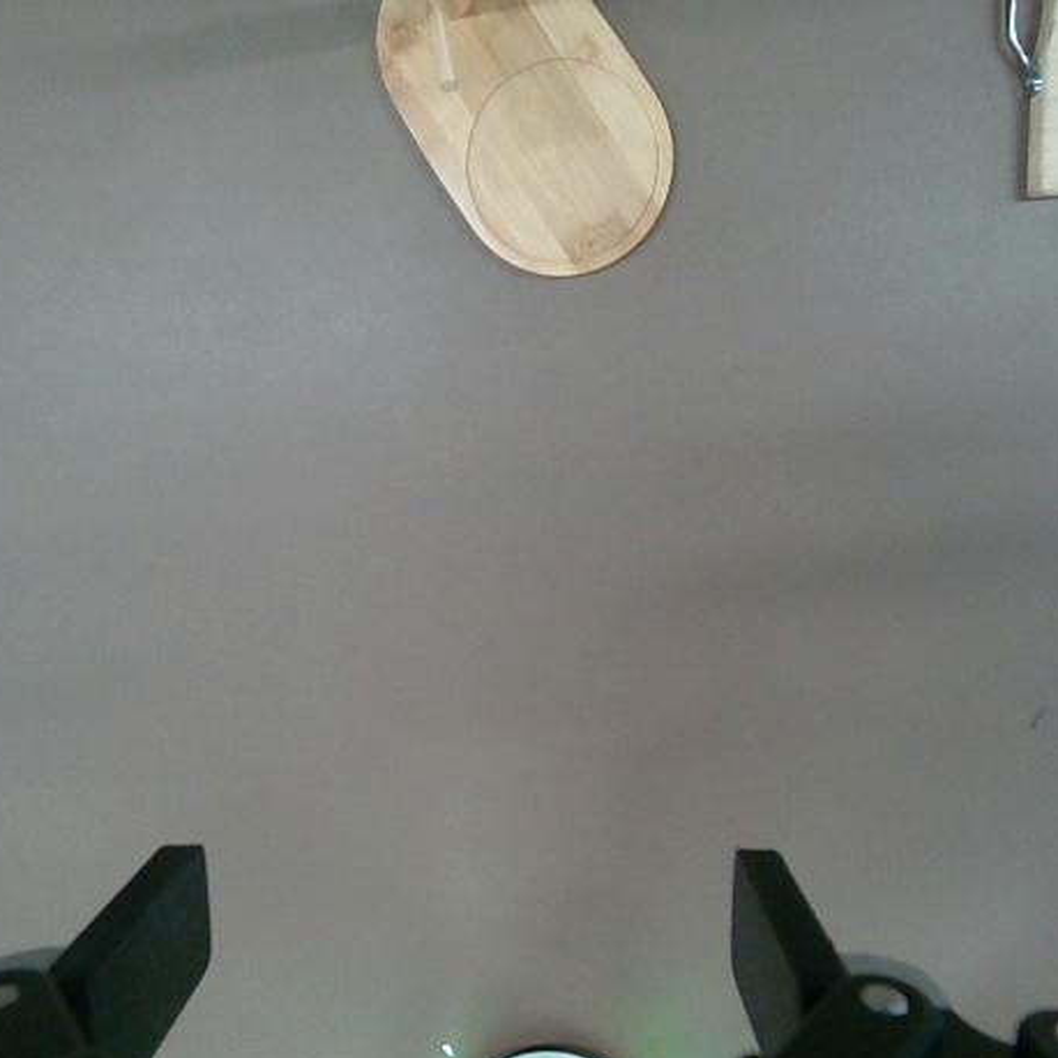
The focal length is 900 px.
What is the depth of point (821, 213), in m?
0.566
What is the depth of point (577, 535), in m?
0.620
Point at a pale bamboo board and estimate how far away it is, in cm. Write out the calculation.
Location: (547, 137)
Endpoints: (436, 170), (628, 50)
Span in the image = sqrt((628 - 436)**2 + (170 - 50)**2) = 226 px
Real span ~ 13.7 cm
Distance from the camera = focal length * real span / span in the image = 900 * 13.7 / 226 = 54.6 cm
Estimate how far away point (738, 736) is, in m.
0.648
